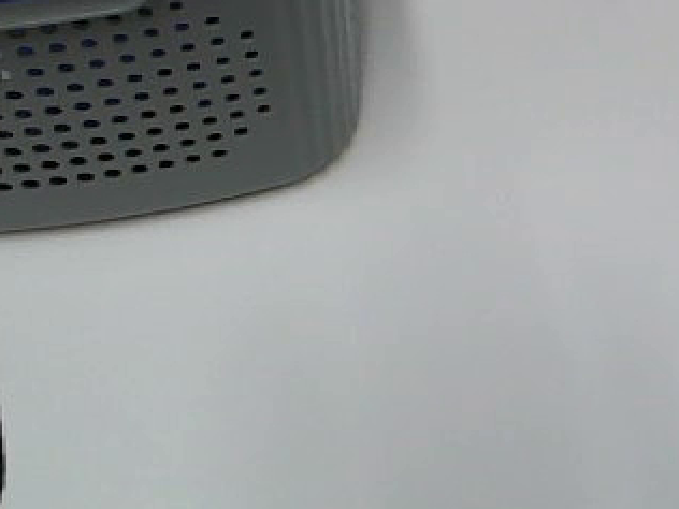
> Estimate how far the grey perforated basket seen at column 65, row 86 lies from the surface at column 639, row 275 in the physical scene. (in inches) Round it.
9
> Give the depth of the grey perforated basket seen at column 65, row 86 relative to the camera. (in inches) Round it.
15
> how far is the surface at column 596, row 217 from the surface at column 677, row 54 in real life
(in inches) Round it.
4
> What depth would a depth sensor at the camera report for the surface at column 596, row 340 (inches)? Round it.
16
